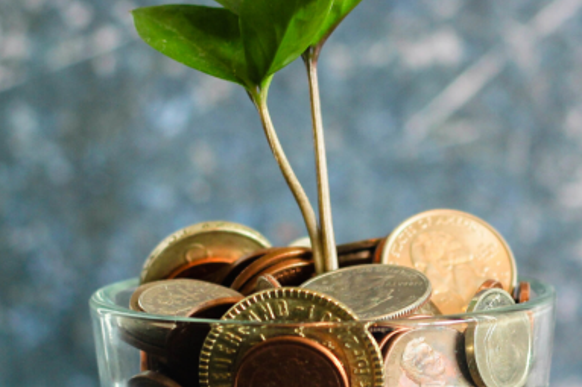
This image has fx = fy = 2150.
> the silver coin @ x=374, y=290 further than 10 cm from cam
yep
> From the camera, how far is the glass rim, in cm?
about 31.0 cm
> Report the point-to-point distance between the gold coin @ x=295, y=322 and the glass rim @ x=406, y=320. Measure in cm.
about 1.6 cm
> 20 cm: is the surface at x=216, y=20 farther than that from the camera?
yep
